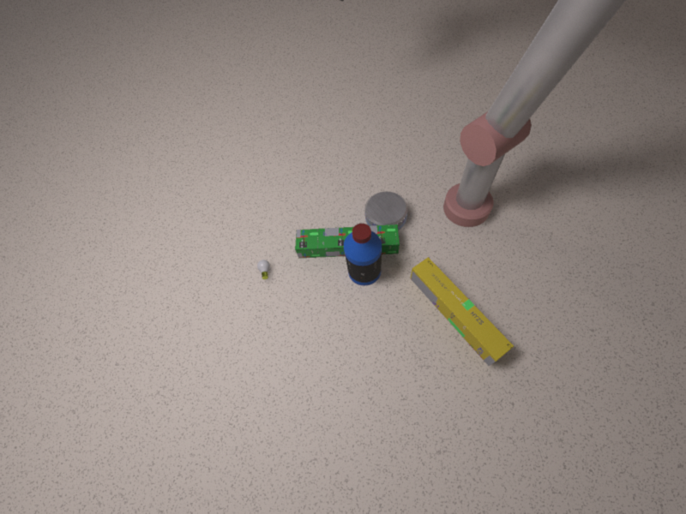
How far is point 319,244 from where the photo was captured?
0.65m

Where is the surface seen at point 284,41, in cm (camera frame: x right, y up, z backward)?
(-17.6, 64.8, -104.2)

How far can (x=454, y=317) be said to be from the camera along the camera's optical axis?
57.0 cm

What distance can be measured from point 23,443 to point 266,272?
477 mm

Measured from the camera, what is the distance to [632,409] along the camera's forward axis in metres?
0.52

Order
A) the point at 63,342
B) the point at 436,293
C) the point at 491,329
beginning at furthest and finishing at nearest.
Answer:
the point at 63,342 > the point at 436,293 > the point at 491,329

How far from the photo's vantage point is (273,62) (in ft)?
3.28

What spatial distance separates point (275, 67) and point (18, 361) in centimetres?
90.6

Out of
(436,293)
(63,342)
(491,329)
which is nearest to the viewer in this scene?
(491,329)

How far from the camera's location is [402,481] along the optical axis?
1.640 ft

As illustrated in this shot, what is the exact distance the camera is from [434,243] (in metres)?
0.68

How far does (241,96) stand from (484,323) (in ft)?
2.73

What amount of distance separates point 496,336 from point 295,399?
335 millimetres

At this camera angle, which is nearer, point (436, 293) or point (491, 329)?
point (491, 329)

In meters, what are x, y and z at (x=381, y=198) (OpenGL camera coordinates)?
(0.076, 0.118, -0.695)

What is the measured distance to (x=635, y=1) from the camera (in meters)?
0.98

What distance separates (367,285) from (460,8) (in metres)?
0.95

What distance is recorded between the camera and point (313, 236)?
0.66m

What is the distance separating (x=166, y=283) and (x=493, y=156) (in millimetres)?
630

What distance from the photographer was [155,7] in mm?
1208

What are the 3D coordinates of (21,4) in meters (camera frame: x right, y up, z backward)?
(-1.210, 0.951, -1.307)

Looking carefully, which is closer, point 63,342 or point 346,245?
point 346,245

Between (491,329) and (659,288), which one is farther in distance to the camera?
(659,288)
